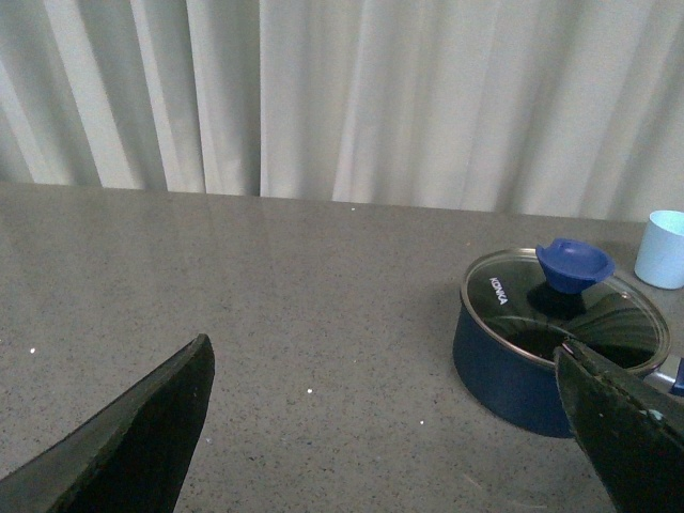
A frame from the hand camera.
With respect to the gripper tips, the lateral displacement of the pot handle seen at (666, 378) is 25 cm to the right.
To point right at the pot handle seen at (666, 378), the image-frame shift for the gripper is down.
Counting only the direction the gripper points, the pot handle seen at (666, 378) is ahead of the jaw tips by 16 cm.
